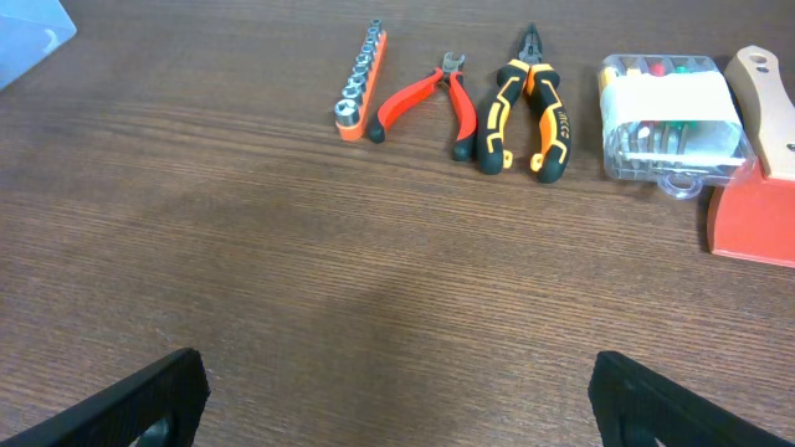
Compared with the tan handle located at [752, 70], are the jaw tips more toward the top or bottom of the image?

bottom

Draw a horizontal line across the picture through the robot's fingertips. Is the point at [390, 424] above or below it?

below

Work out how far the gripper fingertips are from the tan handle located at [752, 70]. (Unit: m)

0.337 meters

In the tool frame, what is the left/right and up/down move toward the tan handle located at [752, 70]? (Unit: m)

right by 0.246 meters; up by 0.052 meters

